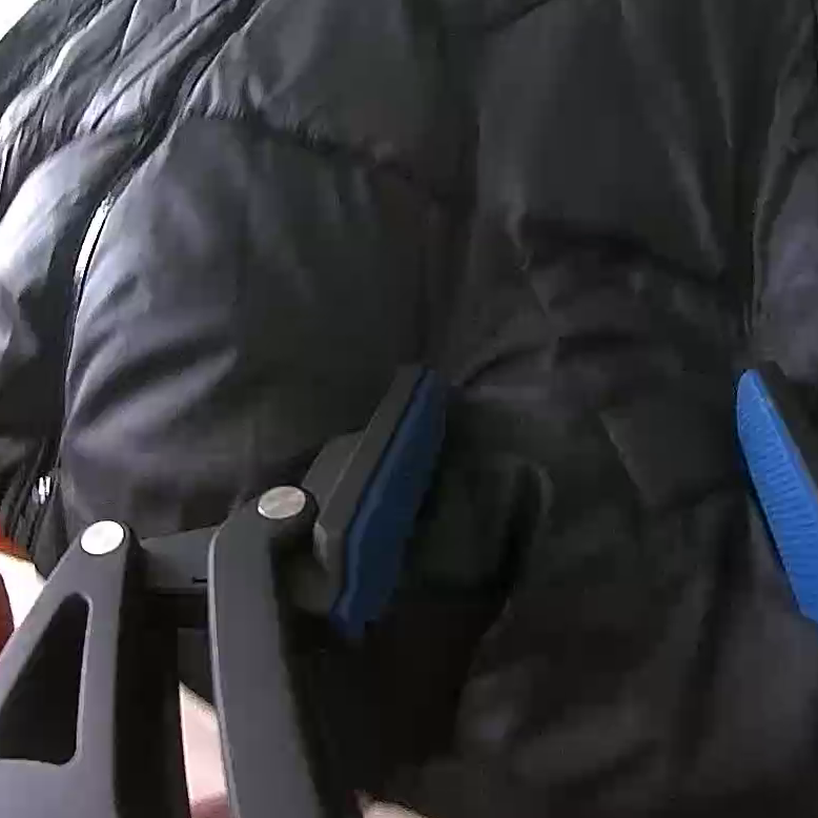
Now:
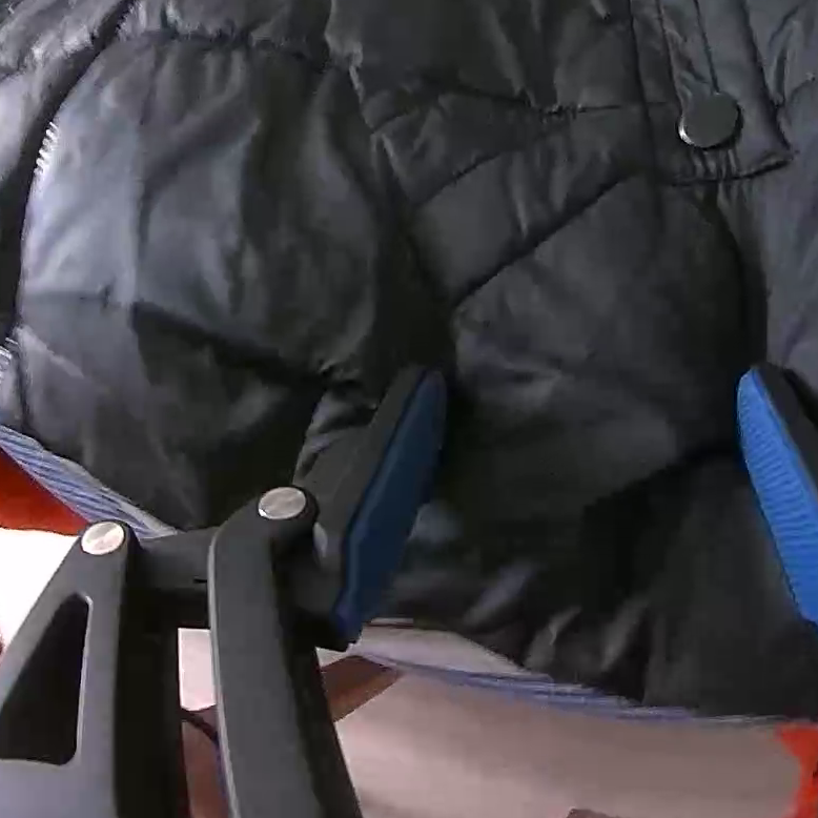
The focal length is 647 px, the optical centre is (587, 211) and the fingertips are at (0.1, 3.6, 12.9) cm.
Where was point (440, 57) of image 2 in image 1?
[621, 211]
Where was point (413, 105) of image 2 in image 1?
[595, 282]
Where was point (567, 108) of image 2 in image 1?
[768, 288]
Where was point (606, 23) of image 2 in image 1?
[798, 153]
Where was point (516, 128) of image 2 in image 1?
[718, 322]
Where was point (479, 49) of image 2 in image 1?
[671, 203]
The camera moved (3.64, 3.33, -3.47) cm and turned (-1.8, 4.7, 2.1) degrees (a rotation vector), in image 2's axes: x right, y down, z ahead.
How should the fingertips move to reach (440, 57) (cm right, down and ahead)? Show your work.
In image 1: (621, 211)
Lens distortion: small
Corrected for the turn = (621, 211) rotated by (1.8, -4.7, -2.1) degrees = (568, 190)
Parallax in y = 190 − 57 = 133 px
Pixels from centre = 190 − 211 = -21 px
Depth = (focal length × move down − pixels from centre × move ahead) / parallax = (647 × 3.33 − (-21) × (-3.47)) / 133 = (2154.51 − 72.87) / 133 = 2081.64 / 133 = 15.7 cm
Right of the camera ≈ -3.7 cm
Down from the camera ≈ -3.9 cm
From the fingertips = (right, down, depth) − fingertips = (-3.7, -3.9, 15.7) − (0.1, 3.6, 12.9) = (-3.8, -7.5, 2.8) cm
Between the fingers? no
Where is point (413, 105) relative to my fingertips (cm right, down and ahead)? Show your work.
In image 1: (595, 282)
Lens distortion: small
Corrected for the turn = (595, 282) rotated by (1.8, -4.7, -2.1) degrees = (544, 262)
Parallax in y = 262 − 105 = 157 px
Pixels from centre = 262 − 211 = 51 px
Depth = (focal length × move down − pixels from centre × move ahead) / parallax = (647 × 3.33 − 51 × (-3.47)) / 157 = (2154.51 − (-176.97)) / 157 = 2331.48 / 157 = 14.9 cm
Right of the camera = (x − centre x) × depth / focal length = (413 − 587) × 14.9 / 647 = -4.0 cm
Down from the camera = (y − centre y) × depth / focal length = (105 − 211) × 14.9 / 647 = -2.4 cm
From the fingertips = (right, down, depth) − fingertips = (-4.0, -2.4, 14.9) − (0.1, 3.6, 12.9) = (-4.1, -6.0, 2.0) cm
Between the fingers? no
